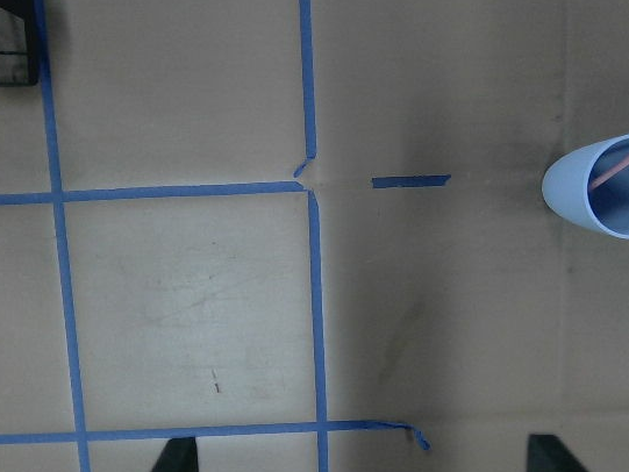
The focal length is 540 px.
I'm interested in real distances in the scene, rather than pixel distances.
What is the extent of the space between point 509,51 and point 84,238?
0.434 m

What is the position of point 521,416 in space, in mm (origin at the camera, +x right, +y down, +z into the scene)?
(208, 181, 532)

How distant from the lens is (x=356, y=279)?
518 mm

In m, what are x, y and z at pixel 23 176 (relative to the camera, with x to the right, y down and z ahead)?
(-0.273, -0.056, 0.511)

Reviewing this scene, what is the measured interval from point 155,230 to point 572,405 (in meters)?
0.446

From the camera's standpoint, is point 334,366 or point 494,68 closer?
point 494,68

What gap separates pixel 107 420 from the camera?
0.539m

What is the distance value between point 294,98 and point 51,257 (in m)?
0.277

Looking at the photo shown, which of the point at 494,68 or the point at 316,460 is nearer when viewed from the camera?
the point at 494,68

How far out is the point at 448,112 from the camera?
498 millimetres

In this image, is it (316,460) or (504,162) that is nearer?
(504,162)

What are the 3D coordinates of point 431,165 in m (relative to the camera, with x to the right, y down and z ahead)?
(0.110, -0.066, 0.504)

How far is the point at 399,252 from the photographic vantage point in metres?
0.514

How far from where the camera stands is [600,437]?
534 millimetres

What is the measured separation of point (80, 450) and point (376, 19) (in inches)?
20.01

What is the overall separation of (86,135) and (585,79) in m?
0.464

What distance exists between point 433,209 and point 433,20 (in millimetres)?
172

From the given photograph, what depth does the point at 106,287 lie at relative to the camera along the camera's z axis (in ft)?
1.714

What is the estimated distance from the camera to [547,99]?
1.625 ft

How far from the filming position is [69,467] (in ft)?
1.790

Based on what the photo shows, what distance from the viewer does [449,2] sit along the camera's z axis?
0.486 m
